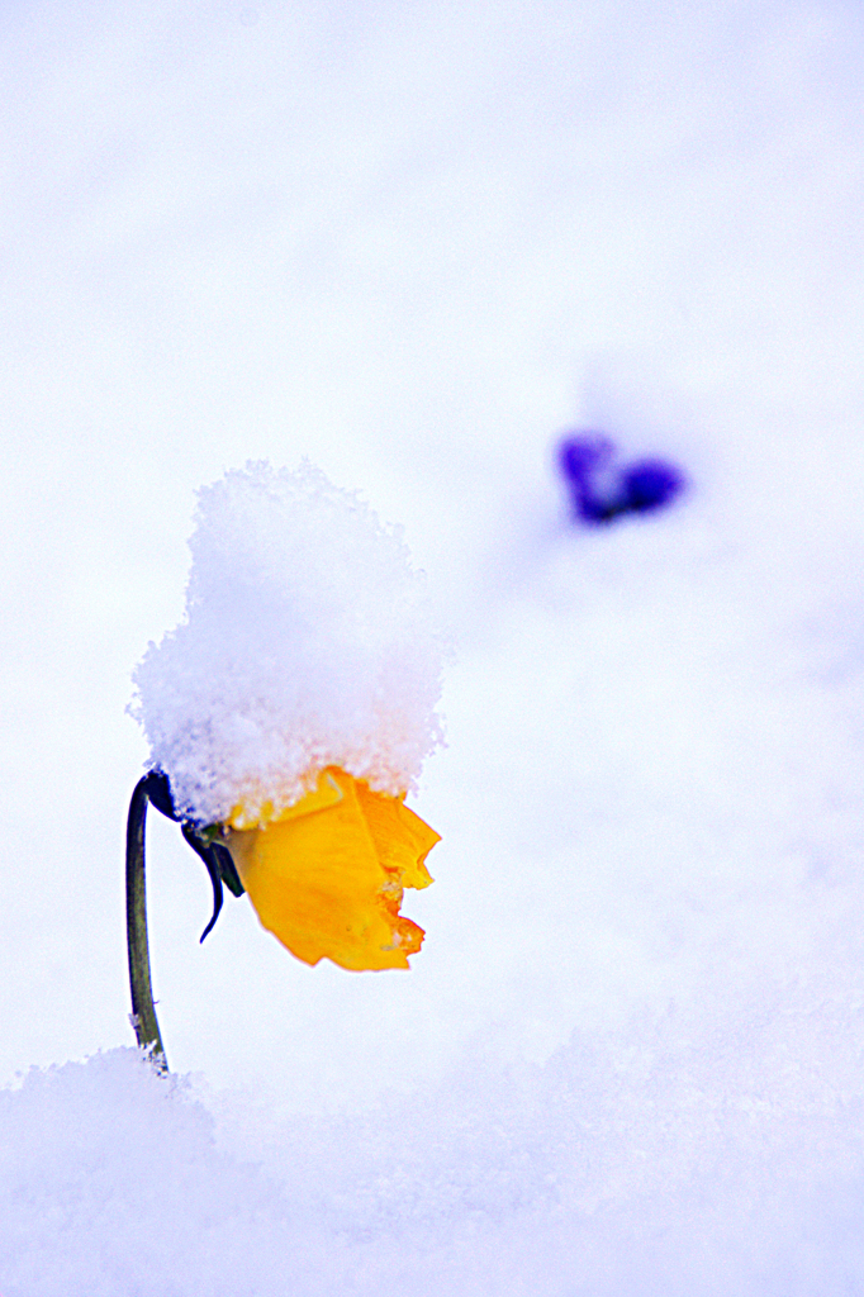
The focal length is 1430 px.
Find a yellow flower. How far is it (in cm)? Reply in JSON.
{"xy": [337, 872], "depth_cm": 19.4}
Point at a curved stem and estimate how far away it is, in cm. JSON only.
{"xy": [139, 931], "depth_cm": 22.4}
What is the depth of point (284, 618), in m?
0.20
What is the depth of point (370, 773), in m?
0.20
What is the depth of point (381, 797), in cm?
20.3
